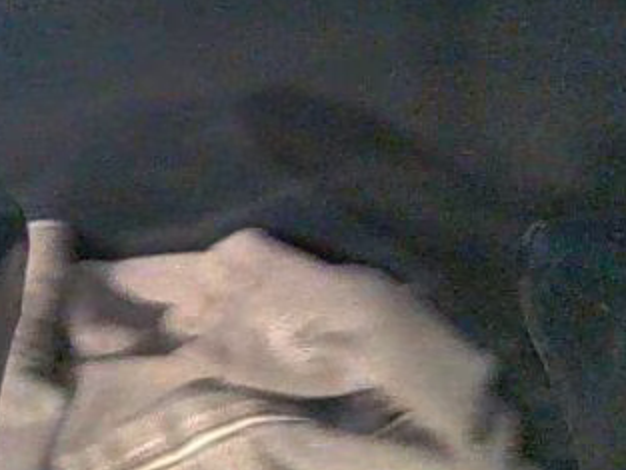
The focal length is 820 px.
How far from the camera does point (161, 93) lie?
18.0 cm

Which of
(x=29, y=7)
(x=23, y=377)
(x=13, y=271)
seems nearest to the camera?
(x=13, y=271)

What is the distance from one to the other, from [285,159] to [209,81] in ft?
0.095

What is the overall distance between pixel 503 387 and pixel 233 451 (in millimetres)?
63

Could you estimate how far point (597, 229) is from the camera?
0.309 feet

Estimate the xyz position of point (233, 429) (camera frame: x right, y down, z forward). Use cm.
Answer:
(-1.9, 4.4, 19.0)

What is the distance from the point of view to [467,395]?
0.617 ft

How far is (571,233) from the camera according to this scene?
9.6 centimetres

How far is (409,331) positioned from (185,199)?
0.214 feet

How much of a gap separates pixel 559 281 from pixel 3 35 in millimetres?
124

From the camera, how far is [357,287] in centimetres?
19.5

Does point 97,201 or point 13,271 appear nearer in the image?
point 13,271

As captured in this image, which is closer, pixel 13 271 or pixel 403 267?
pixel 13 271

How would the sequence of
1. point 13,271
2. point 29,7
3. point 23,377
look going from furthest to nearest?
point 23,377
point 29,7
point 13,271

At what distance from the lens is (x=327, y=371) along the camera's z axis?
0.624ft

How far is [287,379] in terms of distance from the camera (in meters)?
0.193

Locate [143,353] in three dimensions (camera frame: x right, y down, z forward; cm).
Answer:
(-4.5, 3.1, 21.3)

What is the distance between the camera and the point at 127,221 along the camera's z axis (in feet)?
0.711

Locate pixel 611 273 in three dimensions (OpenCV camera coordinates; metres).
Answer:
(0.029, 0.004, 0.086)

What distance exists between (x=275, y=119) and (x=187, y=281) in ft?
0.192

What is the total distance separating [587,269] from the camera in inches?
3.55

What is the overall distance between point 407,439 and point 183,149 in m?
0.083

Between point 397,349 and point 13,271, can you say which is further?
point 397,349
